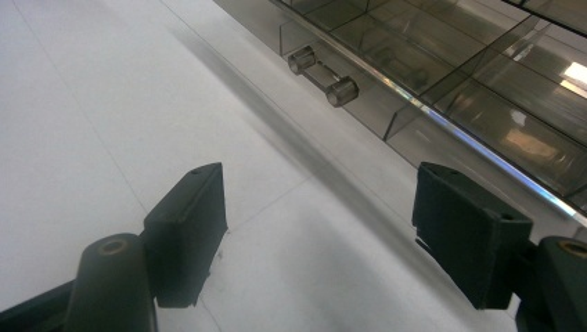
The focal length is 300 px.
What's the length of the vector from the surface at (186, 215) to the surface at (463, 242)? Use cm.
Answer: 6.7 cm.
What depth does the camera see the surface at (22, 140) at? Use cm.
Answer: 15.9 cm.
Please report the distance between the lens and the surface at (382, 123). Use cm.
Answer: 12.9 cm.
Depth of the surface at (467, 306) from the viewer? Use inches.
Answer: 4.9 in.
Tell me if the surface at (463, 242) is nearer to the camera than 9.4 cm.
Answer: Yes.
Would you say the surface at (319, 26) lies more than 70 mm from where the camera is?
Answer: Yes.
